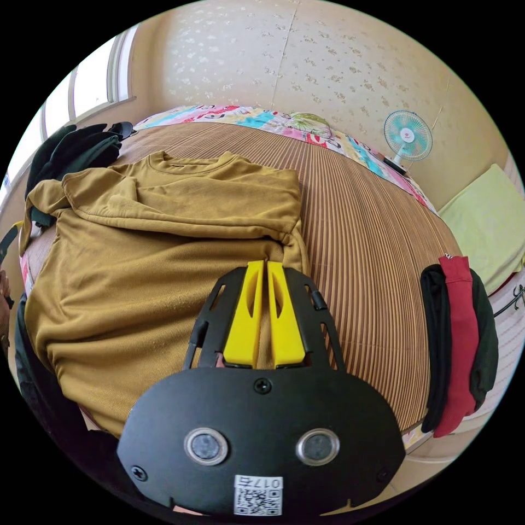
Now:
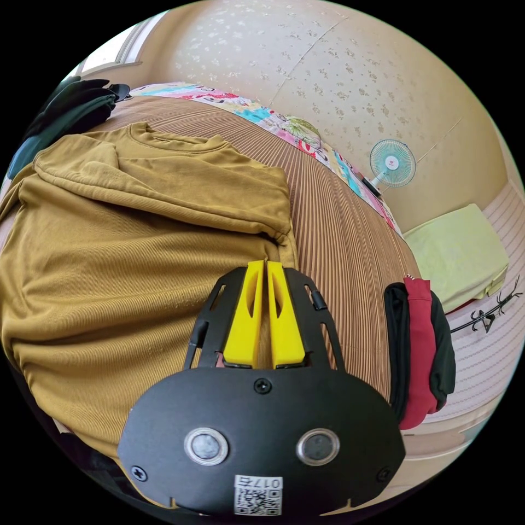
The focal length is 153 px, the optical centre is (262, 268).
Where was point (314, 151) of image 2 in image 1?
[324, 141]
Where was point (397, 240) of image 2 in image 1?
[432, 218]
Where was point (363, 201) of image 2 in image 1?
[387, 181]
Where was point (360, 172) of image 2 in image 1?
[379, 152]
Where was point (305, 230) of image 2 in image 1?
[318, 223]
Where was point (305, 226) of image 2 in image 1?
[317, 220]
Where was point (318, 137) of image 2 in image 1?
[327, 126]
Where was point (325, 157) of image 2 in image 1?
[338, 144]
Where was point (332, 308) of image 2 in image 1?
[349, 303]
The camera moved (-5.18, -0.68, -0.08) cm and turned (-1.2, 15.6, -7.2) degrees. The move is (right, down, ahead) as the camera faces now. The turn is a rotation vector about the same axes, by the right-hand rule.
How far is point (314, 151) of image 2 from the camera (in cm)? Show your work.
In image 1: (324, 141)
Lens distortion: too large to triangulate
Depth by eye: about 79.4 cm
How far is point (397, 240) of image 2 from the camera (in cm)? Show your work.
In image 1: (432, 218)
Lens distortion: too large to triangulate
Depth by eye: about 78.3 cm
